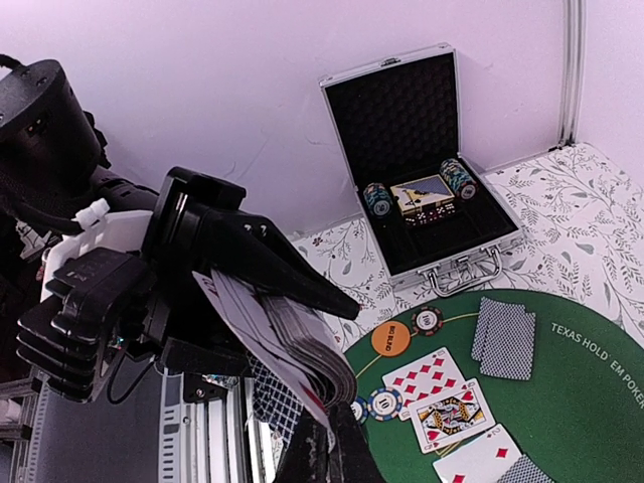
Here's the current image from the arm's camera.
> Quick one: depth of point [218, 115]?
Approximately 490 mm.
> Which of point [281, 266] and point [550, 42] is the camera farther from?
Point [550, 42].
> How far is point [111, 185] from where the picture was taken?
Approximately 170 mm.
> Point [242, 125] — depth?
Approximately 507 mm.
